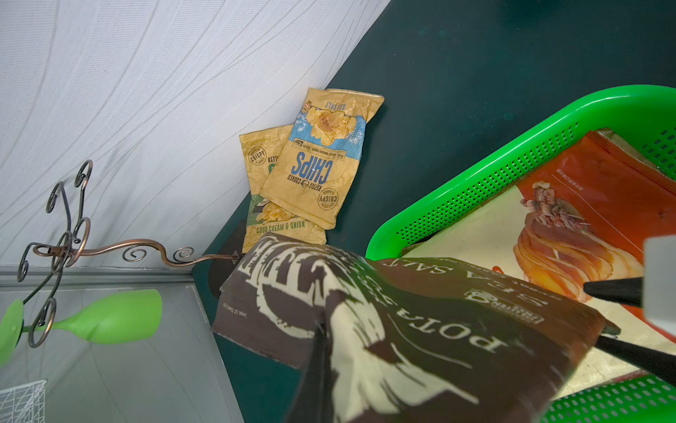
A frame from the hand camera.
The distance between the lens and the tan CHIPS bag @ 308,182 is 511 millimetres.
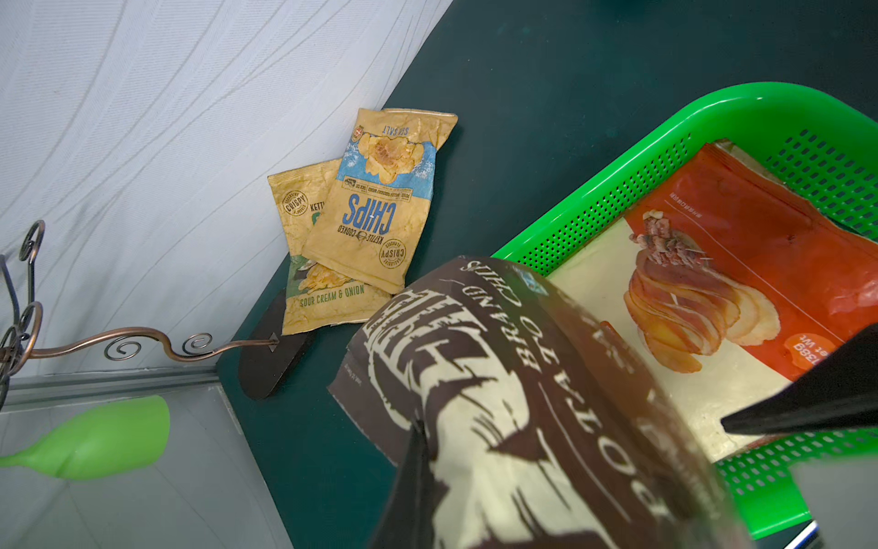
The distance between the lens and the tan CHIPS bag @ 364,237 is 495 millimetres.
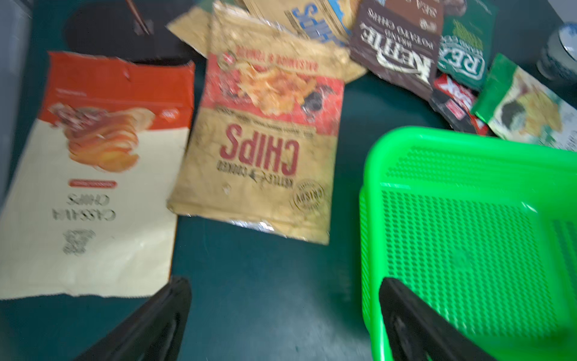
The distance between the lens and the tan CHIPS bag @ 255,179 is 273 millimetres.
